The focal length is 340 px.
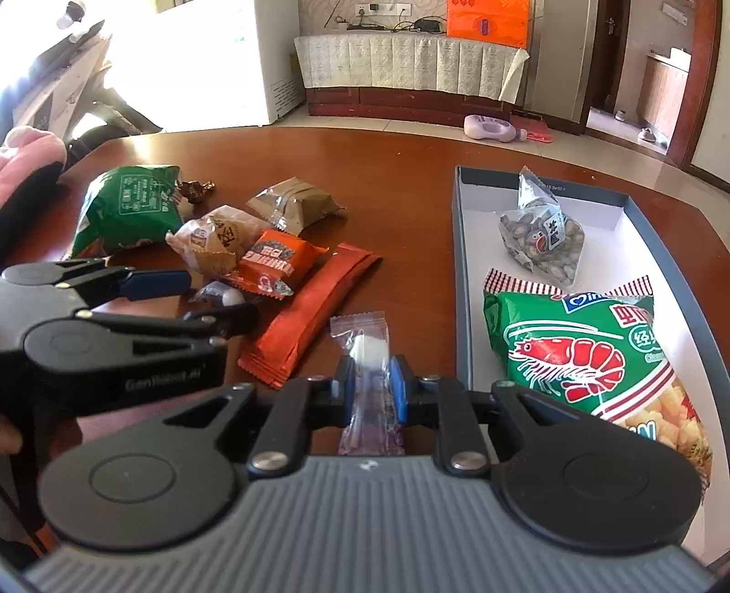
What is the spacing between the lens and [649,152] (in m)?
1.80

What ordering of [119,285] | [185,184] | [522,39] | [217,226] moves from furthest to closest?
[522,39]
[185,184]
[217,226]
[119,285]

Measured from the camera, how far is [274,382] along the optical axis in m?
0.18

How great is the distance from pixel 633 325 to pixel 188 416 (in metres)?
0.15

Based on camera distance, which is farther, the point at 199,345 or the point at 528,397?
the point at 199,345

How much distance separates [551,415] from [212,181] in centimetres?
39.9

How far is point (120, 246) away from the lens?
254 mm

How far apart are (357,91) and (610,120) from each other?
2.40 metres

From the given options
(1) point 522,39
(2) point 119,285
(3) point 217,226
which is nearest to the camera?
(2) point 119,285

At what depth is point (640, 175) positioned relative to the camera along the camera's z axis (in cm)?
145.3

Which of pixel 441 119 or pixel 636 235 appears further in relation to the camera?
pixel 441 119

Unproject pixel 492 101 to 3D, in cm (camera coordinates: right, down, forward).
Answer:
(65.5, -95.2, 155.5)

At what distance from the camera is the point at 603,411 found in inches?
3.64

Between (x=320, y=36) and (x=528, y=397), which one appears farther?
(x=320, y=36)

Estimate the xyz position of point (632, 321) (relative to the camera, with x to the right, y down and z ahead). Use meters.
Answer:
(0.106, 0.017, 0.107)

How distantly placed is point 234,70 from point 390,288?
6.348 feet

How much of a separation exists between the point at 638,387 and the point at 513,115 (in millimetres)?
2178

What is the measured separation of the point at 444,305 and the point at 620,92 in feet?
12.54

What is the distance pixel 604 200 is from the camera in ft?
0.84

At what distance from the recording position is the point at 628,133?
207.8 centimetres

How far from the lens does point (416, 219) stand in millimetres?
287

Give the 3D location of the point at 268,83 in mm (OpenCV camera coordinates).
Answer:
(-580, -1108, 1631)

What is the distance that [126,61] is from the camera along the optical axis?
1.48 meters
